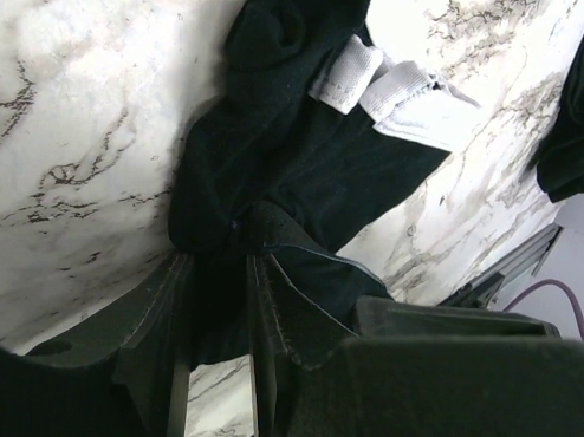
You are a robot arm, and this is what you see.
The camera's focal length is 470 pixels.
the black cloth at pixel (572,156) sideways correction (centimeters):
27.8 right
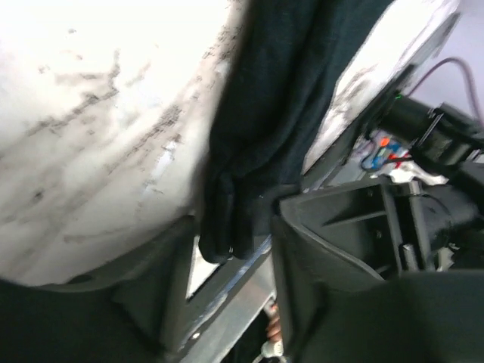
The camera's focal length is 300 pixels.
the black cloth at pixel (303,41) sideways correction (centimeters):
2.9 right
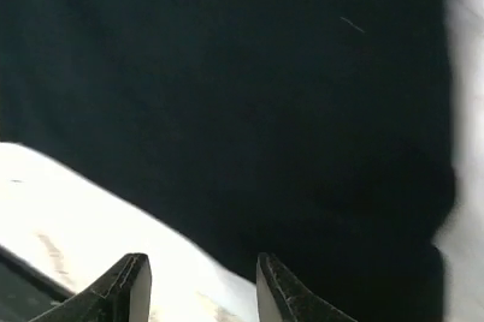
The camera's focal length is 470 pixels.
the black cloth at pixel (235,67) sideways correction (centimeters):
1.0 right
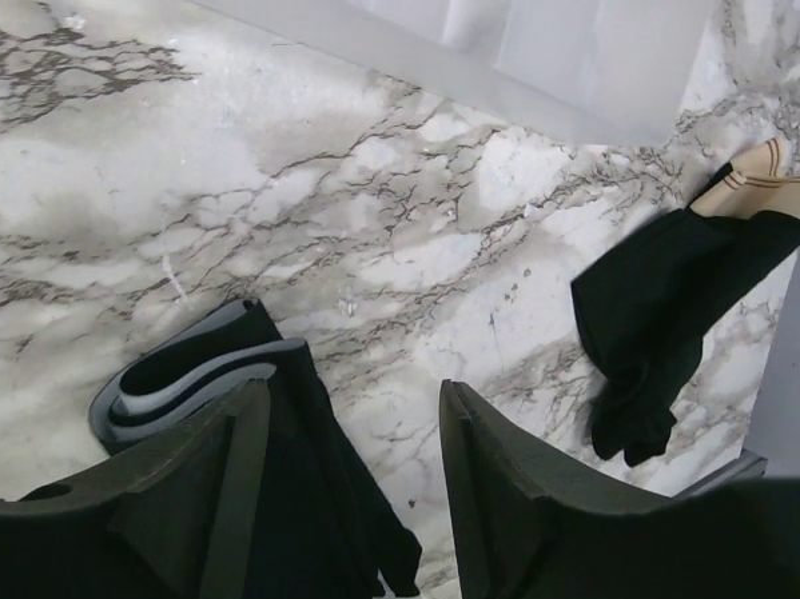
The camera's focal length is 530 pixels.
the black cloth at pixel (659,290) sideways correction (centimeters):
20.3 right
